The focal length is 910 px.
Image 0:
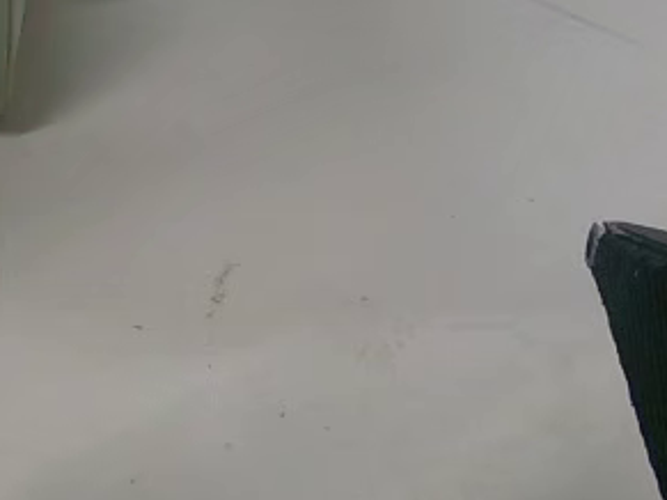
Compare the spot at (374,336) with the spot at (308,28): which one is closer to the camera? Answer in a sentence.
Of the spot at (374,336) and the spot at (308,28), the one in front from the camera's view is the spot at (374,336).
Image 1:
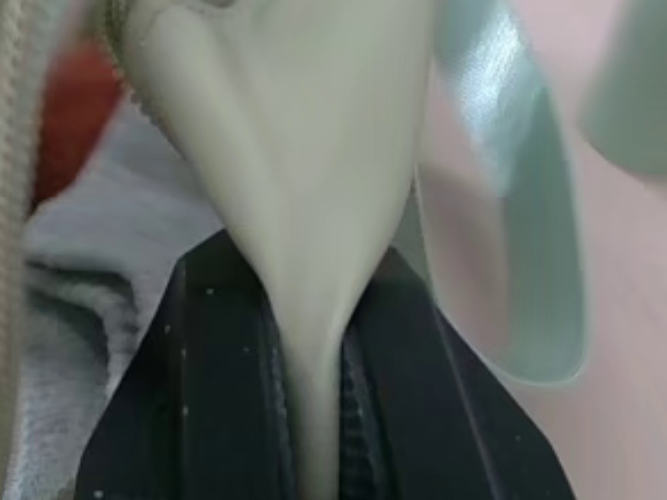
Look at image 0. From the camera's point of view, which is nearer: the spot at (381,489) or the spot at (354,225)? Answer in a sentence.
Measured from the camera, the closer of the spot at (381,489) and the spot at (354,225) is the spot at (381,489).
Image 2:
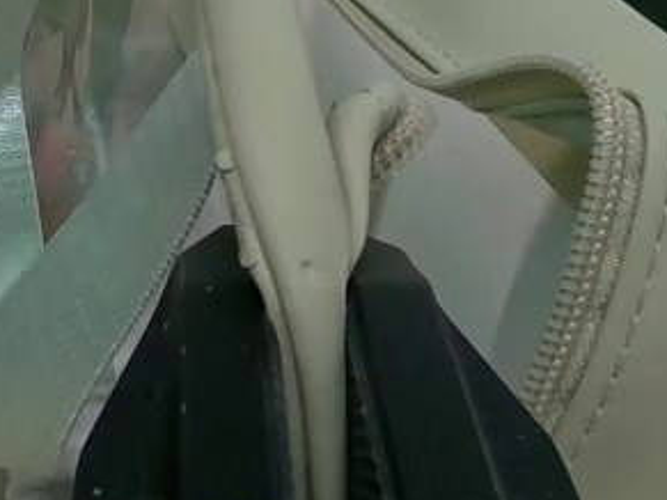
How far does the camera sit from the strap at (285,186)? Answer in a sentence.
The camera is separated from the strap at (285,186) by 3.2 inches.
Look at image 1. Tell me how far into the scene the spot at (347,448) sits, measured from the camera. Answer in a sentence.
The spot at (347,448) has a depth from the camera of 2.7 inches.
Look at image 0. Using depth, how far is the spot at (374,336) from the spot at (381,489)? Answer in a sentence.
The 3D distance between the spot at (374,336) and the spot at (381,489) comes to 1.5 inches.
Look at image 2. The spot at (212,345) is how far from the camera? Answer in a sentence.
The estimated depth of the spot at (212,345) from the camera is 2.7 inches.
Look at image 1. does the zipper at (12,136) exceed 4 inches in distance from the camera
nope
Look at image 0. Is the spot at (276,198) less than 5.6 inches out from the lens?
nope
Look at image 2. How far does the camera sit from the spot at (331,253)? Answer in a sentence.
The camera is separated from the spot at (331,253) by 3.1 inches.
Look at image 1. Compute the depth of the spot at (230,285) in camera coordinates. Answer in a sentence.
The distance between the lens and the spot at (230,285) is 2.8 inches.
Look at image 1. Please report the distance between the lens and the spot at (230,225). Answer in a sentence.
In camera coordinates, the spot at (230,225) has a depth of 2.9 inches.
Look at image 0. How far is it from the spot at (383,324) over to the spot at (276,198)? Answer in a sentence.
A straight line from the spot at (383,324) to the spot at (276,198) would be 1.8 inches long.
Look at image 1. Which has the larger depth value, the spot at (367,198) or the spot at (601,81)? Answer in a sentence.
Of the spot at (367,198) and the spot at (601,81), the one farther from the camera is the spot at (601,81).
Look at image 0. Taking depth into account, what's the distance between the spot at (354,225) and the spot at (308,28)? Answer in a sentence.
Measured point to point, the spot at (354,225) and the spot at (308,28) are 3.8 inches apart.
